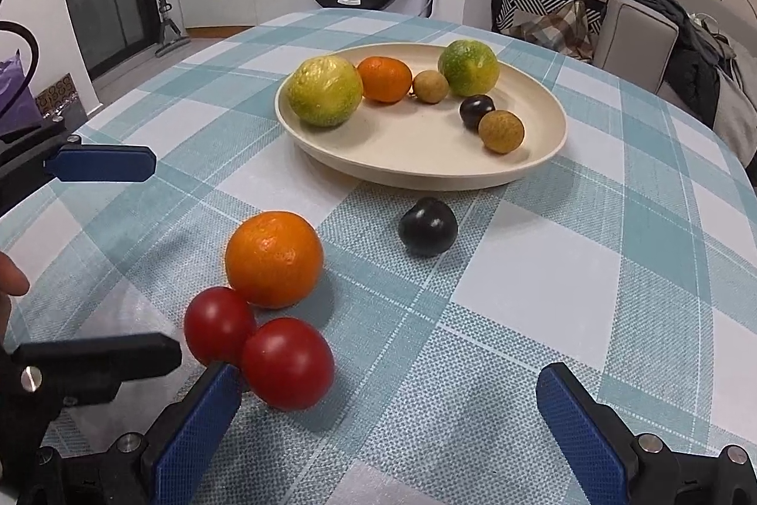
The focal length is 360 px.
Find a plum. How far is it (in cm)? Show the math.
Location: (427, 226)
Edge pixels: (402, 243), (453, 213)
Size in the image = sqrt((453 - 402)^2 + (243 - 213)^2) = 59 px
Real size ≈ 2.6 cm
Distance from the camera = focal length * real size / size in the image = 360 * 2.6 / 59 = 15.9 cm
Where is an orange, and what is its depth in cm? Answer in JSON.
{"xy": [274, 259], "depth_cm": 13.0}
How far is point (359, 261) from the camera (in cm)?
16.7
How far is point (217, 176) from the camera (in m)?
0.207
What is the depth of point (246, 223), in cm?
13.6
